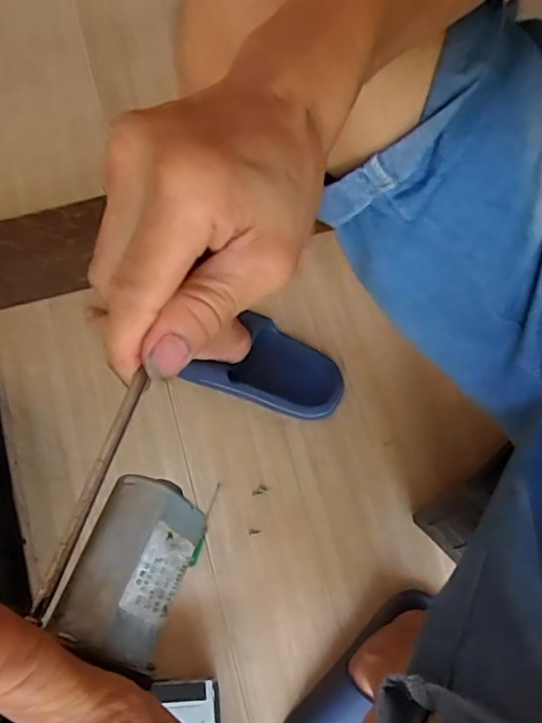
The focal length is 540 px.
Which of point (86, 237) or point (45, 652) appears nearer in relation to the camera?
point (45, 652)

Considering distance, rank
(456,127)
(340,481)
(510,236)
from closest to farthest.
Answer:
(456,127), (510,236), (340,481)

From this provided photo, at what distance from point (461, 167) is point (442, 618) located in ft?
0.942

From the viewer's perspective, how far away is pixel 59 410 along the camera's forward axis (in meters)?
0.763

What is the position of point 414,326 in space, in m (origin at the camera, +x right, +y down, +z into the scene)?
(0.123, -0.020, 0.505)

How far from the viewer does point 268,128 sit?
0.227 meters

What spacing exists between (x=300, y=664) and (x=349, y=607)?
96 mm

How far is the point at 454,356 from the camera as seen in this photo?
1.645ft

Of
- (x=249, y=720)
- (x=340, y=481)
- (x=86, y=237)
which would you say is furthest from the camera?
(x=86, y=237)

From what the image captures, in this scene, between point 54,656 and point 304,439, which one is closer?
point 54,656

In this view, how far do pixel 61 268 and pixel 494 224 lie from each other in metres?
0.638

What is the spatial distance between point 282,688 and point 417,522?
0.901 ft

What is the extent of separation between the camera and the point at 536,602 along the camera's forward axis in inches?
12.20

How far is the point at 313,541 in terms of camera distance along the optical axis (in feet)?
2.259

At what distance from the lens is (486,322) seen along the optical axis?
467 millimetres

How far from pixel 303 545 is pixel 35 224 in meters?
0.602

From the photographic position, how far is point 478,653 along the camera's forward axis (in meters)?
0.302

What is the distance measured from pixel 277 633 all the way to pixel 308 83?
576mm

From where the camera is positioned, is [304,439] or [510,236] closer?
[510,236]

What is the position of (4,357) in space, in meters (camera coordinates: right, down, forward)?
(-0.379, 0.002, 0.768)

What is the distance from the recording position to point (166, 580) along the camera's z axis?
185 millimetres

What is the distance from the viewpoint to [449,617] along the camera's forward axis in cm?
33.0

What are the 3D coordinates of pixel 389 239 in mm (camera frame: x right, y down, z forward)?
(83, -78, 435)
